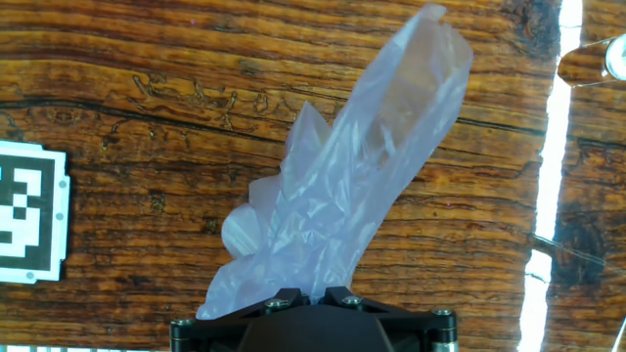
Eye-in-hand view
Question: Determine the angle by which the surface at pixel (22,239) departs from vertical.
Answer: 90 deg

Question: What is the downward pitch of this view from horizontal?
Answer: 83 deg

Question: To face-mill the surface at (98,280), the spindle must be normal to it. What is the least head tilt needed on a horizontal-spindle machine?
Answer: 90 deg

